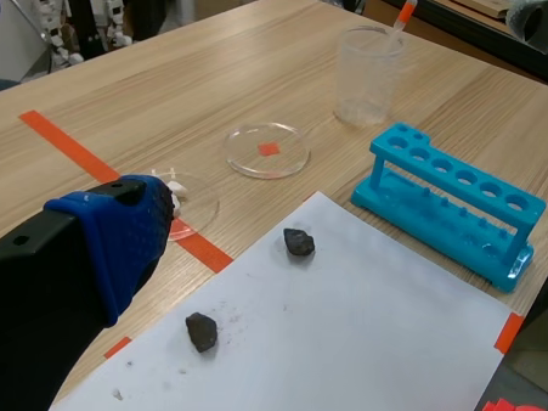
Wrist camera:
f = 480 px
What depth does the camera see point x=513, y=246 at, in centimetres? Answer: 37.3 cm, roughly.
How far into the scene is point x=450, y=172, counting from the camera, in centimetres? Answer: Around 38.5 cm.
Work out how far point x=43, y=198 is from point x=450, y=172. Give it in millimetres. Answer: Somewhere around 363 mm.
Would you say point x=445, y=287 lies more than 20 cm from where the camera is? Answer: yes
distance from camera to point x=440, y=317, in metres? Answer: Looks like 0.369 m.
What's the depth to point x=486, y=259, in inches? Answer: About 15.5 in from the camera.
